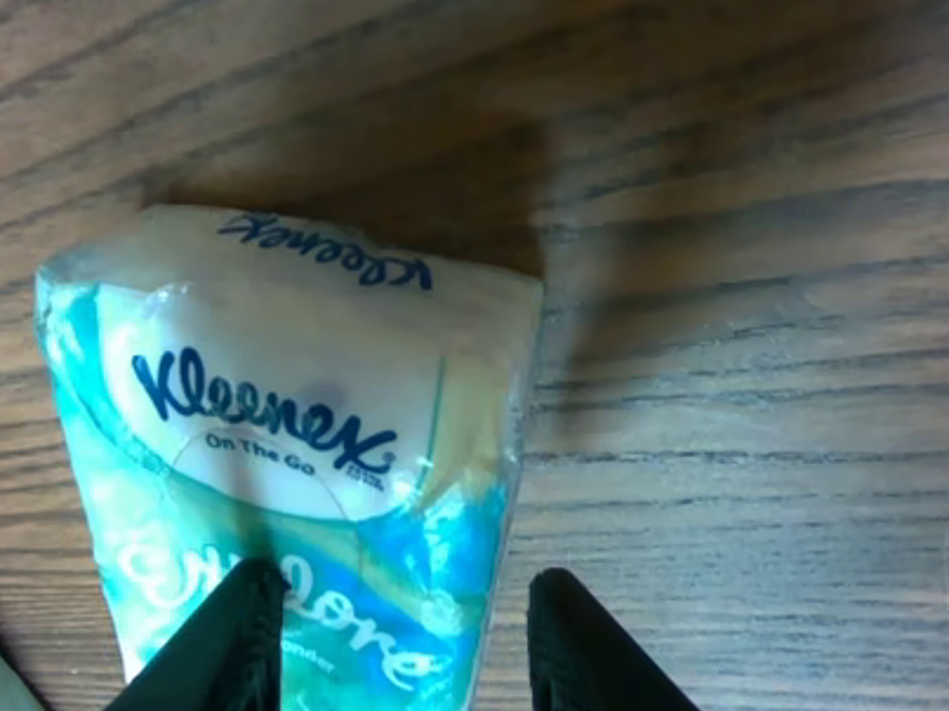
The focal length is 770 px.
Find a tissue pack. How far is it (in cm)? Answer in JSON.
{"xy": [297, 457], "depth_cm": 8.1}
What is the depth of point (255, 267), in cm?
8.5
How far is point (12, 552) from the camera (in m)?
0.148
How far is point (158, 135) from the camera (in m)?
0.092
